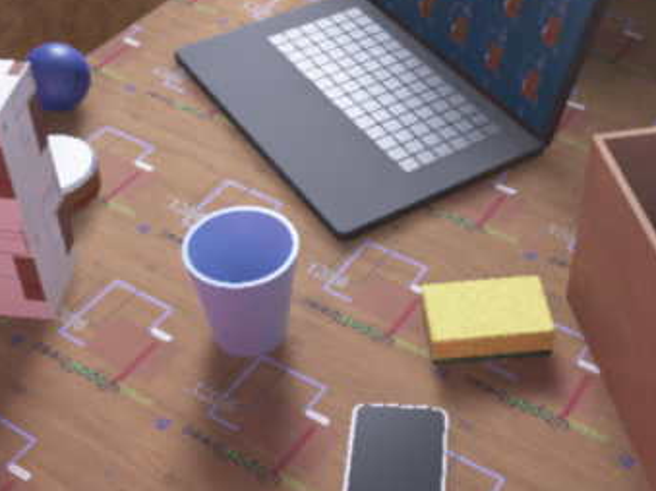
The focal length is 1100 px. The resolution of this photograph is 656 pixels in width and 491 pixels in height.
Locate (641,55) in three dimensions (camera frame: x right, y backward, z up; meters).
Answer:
(0.333, -1.142, 0.202)

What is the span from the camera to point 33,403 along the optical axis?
0.84 m

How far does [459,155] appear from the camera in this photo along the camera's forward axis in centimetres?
101.2

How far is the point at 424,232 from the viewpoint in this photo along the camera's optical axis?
0.96 meters

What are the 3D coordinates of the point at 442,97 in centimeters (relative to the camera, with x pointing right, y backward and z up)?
(11.3, -107.8, 14.7)

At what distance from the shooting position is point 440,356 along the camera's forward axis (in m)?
0.84

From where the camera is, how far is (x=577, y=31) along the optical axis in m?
0.97

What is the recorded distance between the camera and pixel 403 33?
1162 millimetres

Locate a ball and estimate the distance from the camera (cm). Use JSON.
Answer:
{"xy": [59, 76], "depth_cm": 105.2}

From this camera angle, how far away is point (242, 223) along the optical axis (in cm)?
85.7

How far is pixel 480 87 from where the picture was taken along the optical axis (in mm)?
1079

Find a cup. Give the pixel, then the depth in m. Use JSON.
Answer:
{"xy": [242, 259], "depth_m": 0.878}

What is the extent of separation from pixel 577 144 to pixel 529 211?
11.1 centimetres
